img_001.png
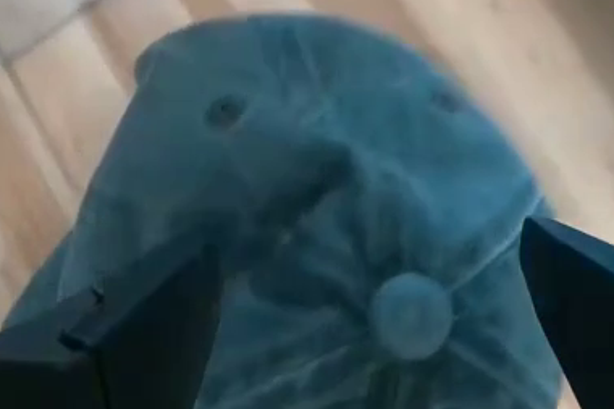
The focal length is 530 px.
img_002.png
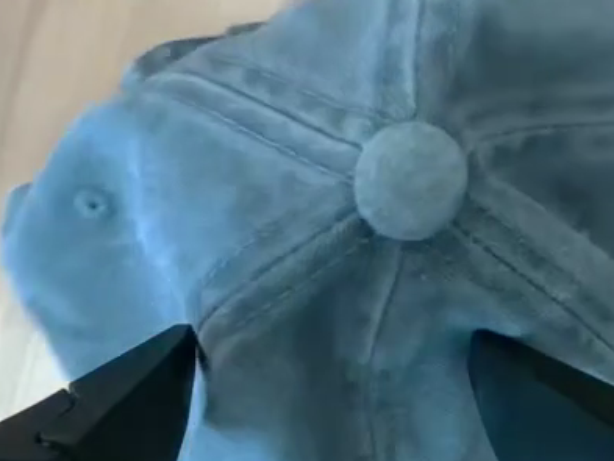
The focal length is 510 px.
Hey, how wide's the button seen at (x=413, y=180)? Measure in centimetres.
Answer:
2.1
